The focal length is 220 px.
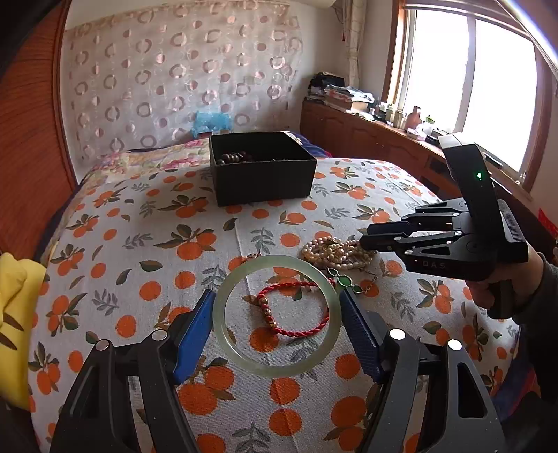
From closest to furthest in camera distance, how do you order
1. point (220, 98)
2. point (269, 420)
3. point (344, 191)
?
point (269, 420) → point (344, 191) → point (220, 98)

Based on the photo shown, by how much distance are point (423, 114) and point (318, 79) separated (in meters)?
1.116

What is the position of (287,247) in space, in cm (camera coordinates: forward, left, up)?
(22.0, -0.9, -1.0)

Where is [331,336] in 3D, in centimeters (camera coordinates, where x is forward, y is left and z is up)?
(10.1, -2.8, -5.2)

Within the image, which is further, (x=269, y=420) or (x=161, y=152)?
(x=161, y=152)

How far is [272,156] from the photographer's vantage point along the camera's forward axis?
0.352 m

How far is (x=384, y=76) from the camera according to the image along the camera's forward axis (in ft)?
4.585

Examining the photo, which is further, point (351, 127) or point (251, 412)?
point (351, 127)

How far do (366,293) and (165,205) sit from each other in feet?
0.842

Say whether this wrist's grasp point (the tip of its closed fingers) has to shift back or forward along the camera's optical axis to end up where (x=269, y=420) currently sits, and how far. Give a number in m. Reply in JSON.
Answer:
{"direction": "back", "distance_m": 0.029}

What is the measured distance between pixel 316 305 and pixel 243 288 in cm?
6.3

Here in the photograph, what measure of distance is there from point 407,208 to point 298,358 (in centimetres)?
29.6

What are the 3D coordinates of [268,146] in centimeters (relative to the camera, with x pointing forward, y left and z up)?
(34.2, 1.8, 15.3)

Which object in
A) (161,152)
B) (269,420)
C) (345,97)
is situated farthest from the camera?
(345,97)

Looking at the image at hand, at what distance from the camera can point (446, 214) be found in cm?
17.9

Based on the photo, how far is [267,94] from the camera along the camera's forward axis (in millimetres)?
1779

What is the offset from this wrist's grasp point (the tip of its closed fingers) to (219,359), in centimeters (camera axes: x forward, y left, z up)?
(0.1, 4.2, -5.2)

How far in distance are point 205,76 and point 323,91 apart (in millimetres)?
1139

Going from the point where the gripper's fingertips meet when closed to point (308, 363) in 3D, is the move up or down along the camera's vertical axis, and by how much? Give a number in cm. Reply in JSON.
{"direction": "down", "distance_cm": 3.1}

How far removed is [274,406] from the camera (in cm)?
11.0

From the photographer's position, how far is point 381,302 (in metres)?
0.178

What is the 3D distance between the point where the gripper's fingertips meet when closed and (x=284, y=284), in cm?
5.3

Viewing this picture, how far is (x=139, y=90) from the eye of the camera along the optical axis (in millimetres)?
1235

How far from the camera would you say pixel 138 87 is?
3.979ft

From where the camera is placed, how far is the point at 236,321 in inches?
6.10

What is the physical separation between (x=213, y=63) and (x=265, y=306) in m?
2.117

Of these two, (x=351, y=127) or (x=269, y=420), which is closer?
(x=269, y=420)
